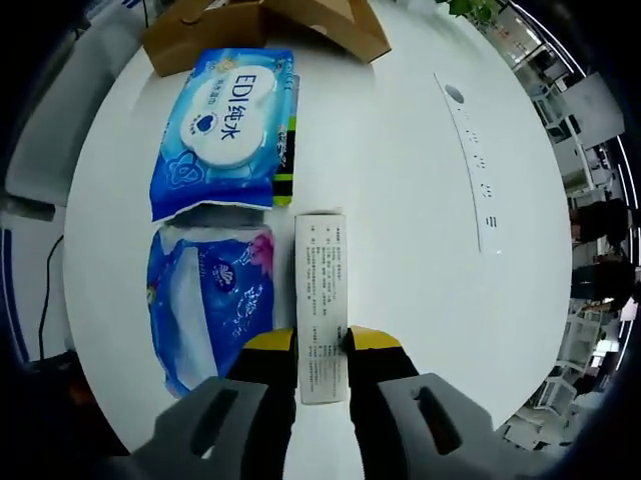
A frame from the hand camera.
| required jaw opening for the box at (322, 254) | 2.8 centimeters. |
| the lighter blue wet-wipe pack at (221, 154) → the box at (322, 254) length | 9.8 centimeters. |
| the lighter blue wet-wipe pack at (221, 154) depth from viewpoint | 12.9 centimeters. |
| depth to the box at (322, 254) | 12.4 centimeters. |
